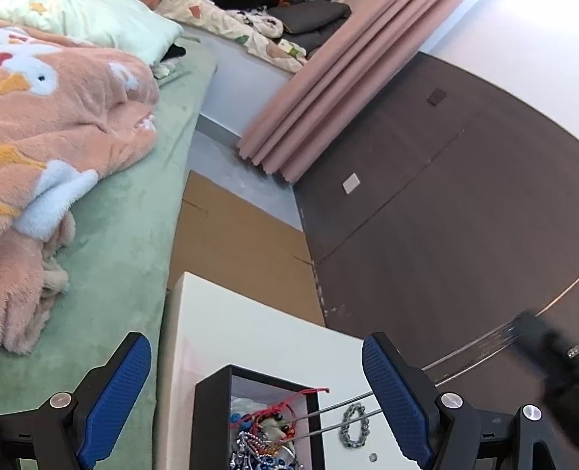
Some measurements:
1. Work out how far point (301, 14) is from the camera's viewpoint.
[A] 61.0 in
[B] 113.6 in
A
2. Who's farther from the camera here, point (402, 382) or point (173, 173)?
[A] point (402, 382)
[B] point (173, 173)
B
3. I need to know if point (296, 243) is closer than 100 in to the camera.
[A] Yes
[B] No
A
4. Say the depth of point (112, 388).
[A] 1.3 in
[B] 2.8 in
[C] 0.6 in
B
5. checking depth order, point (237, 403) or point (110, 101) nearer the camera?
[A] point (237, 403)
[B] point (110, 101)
A
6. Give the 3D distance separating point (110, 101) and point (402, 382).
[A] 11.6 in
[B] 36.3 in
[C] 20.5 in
C
